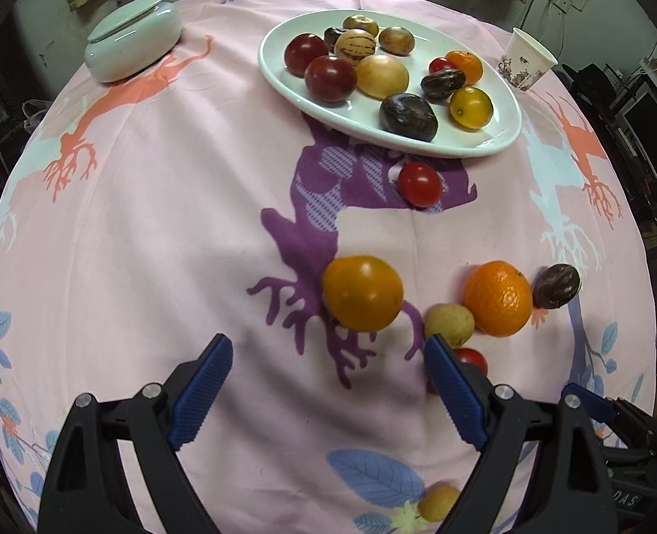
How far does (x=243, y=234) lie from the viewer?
15.6 centimetres

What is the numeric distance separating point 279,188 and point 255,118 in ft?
0.23

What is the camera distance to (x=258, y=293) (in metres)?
0.15

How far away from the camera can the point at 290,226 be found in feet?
0.53

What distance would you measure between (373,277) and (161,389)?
10.0cm

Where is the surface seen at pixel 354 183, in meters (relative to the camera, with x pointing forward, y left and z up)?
(0.172, -0.017, 0.055)

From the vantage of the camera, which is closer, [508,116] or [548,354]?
[548,354]

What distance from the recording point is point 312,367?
0.14 m

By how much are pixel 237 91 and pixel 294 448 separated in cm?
26.9

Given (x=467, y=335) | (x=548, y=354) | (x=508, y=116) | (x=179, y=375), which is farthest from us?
(x=508, y=116)

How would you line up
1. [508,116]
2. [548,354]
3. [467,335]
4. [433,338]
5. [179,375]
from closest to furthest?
[179,375]
[433,338]
[467,335]
[548,354]
[508,116]

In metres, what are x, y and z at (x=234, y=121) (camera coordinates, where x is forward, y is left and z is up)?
(0.179, 0.073, 0.113)

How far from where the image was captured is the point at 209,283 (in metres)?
0.15

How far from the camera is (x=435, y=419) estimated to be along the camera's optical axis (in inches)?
5.34

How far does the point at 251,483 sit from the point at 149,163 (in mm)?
232

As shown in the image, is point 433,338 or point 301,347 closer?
point 433,338

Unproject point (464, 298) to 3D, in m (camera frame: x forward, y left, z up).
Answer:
(0.145, -0.081, -0.019)

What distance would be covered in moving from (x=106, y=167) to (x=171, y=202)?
9.3 centimetres

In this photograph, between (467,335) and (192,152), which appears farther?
(192,152)

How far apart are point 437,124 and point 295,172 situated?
0.364 feet

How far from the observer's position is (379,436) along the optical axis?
131 millimetres

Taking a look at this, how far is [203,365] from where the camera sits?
8.7 centimetres

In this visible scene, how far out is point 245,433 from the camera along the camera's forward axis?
0.410ft
